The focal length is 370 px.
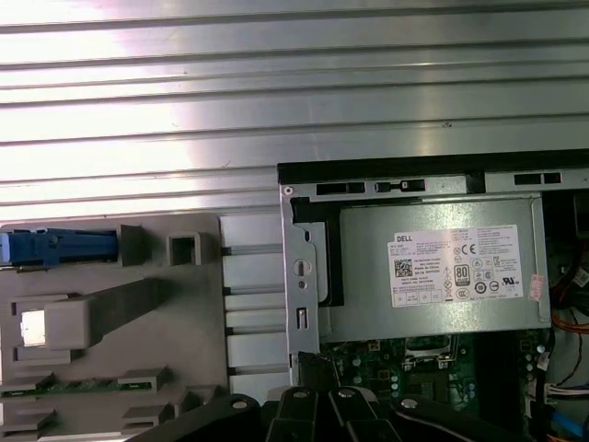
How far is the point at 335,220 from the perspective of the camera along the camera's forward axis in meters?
0.20

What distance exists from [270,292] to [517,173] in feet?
0.79

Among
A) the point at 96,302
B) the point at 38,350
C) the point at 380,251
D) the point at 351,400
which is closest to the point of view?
the point at 351,400

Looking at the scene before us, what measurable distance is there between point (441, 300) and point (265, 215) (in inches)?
7.96

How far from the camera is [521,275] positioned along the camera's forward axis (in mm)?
210

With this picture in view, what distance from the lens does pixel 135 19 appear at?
0.37 meters

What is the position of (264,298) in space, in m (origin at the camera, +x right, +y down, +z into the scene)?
(-0.030, 0.074, 0.365)

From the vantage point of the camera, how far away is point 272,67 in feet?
1.22

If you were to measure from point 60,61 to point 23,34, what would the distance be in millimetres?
46

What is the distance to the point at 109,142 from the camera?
1.205ft

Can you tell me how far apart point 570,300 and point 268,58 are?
36.4 cm

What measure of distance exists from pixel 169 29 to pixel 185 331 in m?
0.31

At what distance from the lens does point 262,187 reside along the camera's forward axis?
368 millimetres

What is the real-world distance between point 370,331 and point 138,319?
24.9cm

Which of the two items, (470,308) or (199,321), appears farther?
(199,321)

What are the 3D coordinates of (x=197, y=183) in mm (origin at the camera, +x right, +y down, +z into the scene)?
(-98, -42, 368)

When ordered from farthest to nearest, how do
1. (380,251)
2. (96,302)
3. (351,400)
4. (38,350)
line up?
(38,350), (96,302), (380,251), (351,400)

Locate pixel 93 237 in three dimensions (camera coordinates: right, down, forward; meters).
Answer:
(-0.159, 0.009, 0.285)

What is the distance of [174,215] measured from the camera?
14.25 inches

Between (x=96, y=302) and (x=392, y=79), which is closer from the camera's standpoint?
(x=96, y=302)

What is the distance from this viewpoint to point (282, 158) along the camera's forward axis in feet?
1.21

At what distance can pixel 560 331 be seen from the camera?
0.34 meters

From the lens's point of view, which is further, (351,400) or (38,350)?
(38,350)
